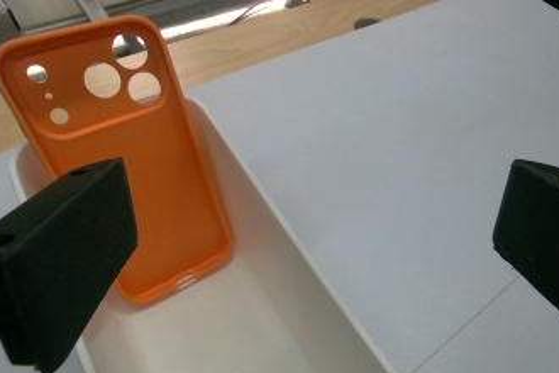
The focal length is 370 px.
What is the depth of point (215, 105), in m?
0.334
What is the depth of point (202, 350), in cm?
22.0
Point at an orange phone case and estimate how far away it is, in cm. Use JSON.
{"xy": [88, 122], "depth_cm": 18.5}
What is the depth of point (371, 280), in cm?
25.9
